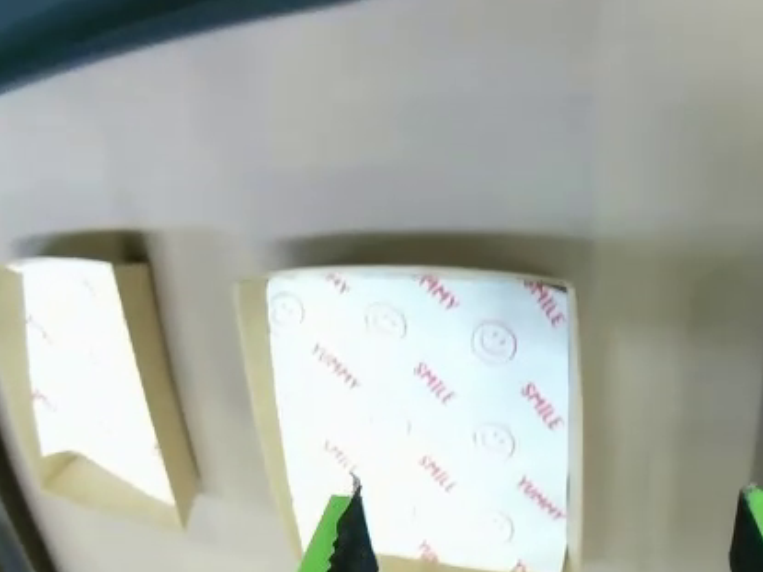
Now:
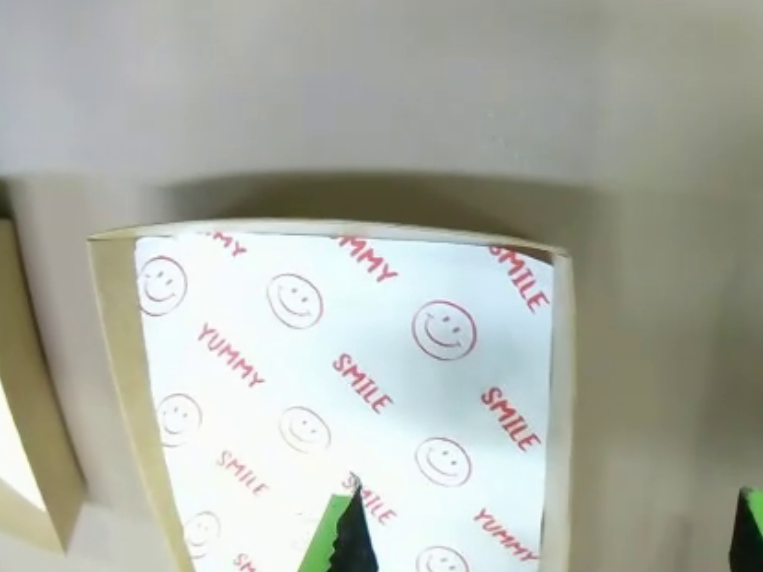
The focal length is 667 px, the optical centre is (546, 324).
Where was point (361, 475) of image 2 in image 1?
[433, 454]
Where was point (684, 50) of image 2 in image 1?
[651, 142]
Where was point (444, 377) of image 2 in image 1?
[493, 377]
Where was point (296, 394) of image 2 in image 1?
[385, 393]
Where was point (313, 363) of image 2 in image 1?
[398, 369]
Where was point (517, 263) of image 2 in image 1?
[543, 293]
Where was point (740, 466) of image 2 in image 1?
[711, 443]
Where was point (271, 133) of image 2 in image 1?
[367, 205]
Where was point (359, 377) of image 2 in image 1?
[432, 379]
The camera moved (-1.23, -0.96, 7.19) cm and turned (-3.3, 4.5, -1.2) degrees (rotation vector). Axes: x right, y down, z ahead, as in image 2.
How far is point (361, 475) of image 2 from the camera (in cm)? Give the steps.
In image 1: (433, 454)
Lens distortion: too large to triangulate
Depth by eye ≈ 19.7 cm
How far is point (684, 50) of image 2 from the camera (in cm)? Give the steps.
In image 1: (651, 142)
Lens distortion: too large to triangulate
Depth by eye ≈ 14.3 cm
